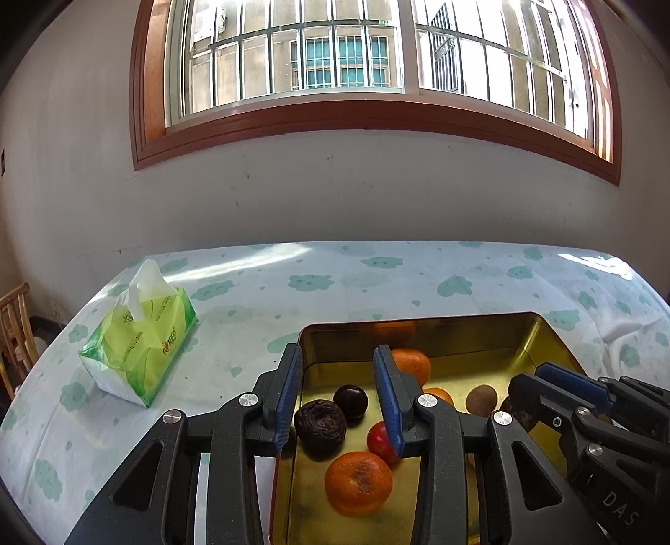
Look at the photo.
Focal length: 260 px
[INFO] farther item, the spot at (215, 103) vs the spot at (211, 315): the spot at (215, 103)
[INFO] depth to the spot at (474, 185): 0.51 m
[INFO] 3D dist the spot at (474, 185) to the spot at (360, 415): 0.56 m
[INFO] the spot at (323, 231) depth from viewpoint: 0.60 m
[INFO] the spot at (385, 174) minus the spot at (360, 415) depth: 0.34 m
